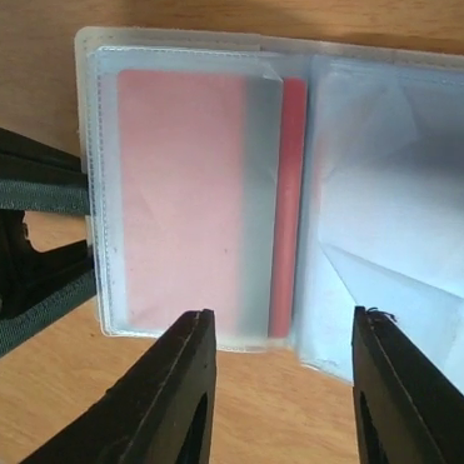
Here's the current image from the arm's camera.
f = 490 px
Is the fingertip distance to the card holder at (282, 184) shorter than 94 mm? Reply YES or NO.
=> YES
